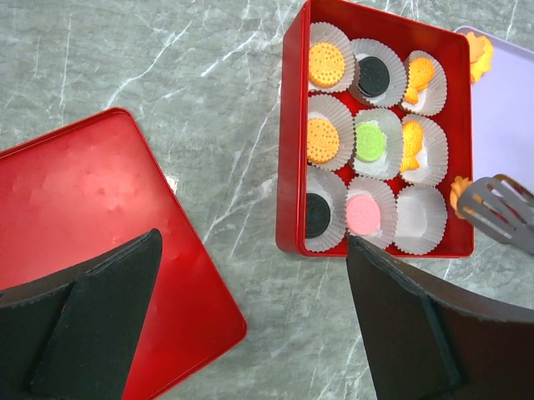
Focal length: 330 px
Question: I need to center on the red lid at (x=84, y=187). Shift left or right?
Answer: Left

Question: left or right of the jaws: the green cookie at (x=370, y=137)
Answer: Right

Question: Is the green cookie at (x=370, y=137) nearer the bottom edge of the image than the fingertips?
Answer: No

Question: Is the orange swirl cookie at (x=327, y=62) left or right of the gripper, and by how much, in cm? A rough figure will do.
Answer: Right: 7 cm

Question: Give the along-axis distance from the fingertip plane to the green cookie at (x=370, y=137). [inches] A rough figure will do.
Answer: 8 in

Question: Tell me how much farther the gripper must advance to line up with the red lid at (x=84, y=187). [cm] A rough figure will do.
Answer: 11 cm

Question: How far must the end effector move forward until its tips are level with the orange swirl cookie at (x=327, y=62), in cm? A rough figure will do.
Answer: 27 cm

